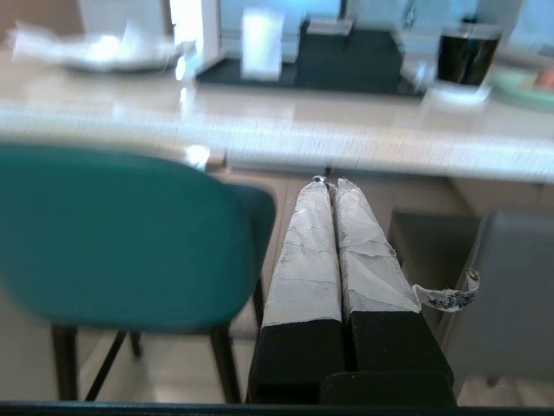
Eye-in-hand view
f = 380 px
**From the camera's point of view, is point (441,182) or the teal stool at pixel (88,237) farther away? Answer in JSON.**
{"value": "point (441,182)"}

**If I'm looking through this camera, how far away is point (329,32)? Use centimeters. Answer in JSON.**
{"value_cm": 63.4}

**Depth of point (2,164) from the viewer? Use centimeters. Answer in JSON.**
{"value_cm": 39.1}

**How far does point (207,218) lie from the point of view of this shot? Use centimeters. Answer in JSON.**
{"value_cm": 44.3}

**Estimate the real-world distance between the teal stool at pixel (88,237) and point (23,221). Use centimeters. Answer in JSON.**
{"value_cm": 7.1}

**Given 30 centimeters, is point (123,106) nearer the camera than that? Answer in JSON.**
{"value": false}

